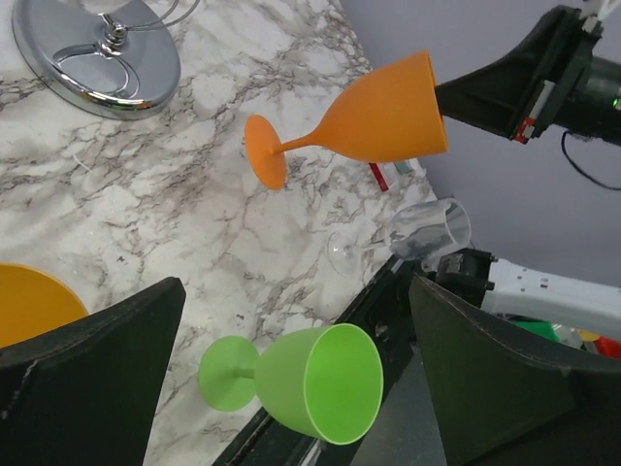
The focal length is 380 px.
For the point at (392, 207) versus the point at (134, 19), closer to the camera is the point at (134, 19).
Seen from the camera, of the point at (398, 287) and the point at (288, 336) the further one is the point at (398, 287).
The distance from the point at (392, 207) to the point at (134, 19) is 18.2 inches.
